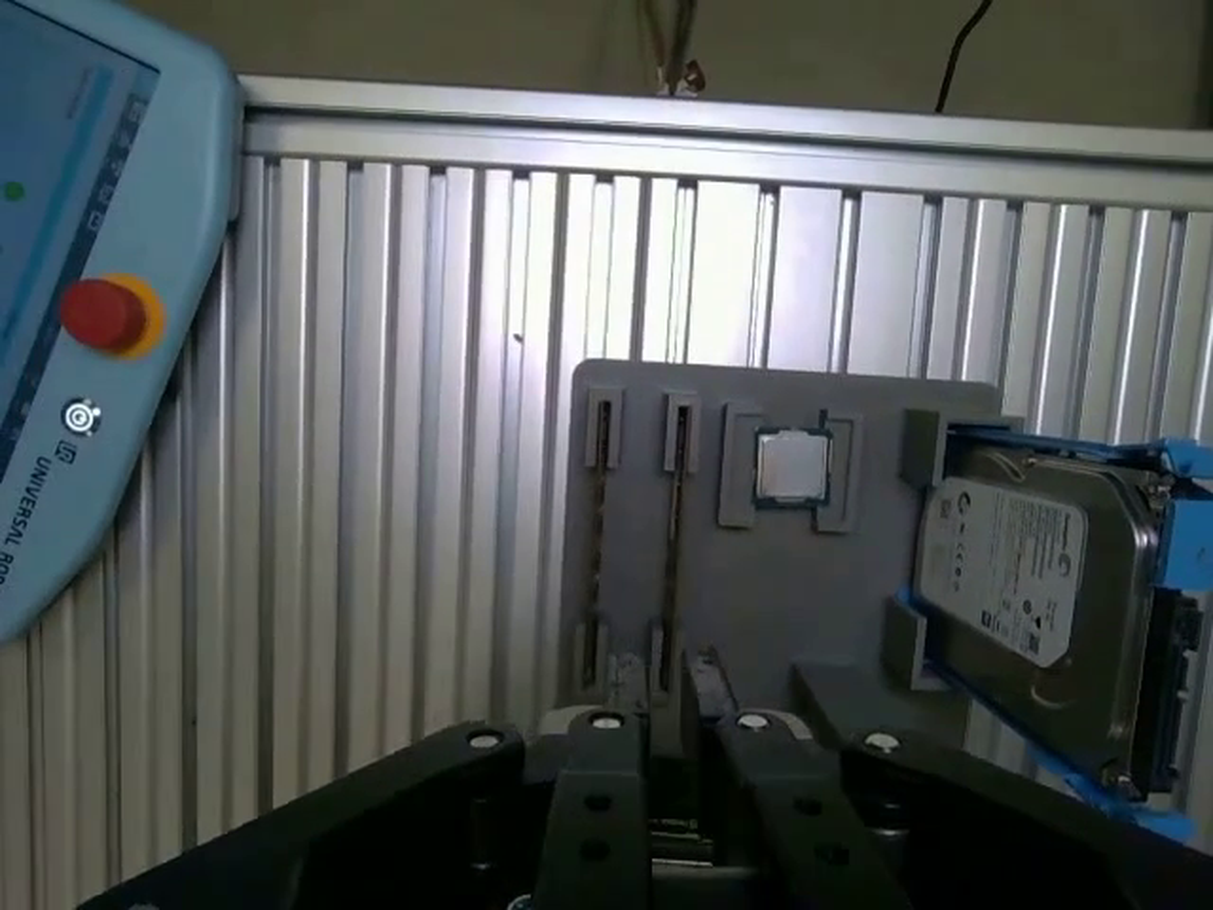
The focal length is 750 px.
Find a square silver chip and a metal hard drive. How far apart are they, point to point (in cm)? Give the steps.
Square silver chip: at (793, 465), depth ≈ 34.9 cm
Metal hard drive: at (1031, 571), depth ≈ 26.8 cm
Offset in the image plane ≈ 7.7 cm
Depth offset = 34.9 − 26.8 = 8.1 cm
Straight-line distance = √(offset in the image plane² + depth offset²) = √(7.7² + 8.1²) = 11.2 cm
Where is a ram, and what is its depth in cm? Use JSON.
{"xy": [673, 548], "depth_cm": 36.2}
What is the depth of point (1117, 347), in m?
0.363
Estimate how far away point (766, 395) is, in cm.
35.6
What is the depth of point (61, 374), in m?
0.332
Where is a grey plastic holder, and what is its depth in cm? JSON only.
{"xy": [760, 615], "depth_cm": 36.8}
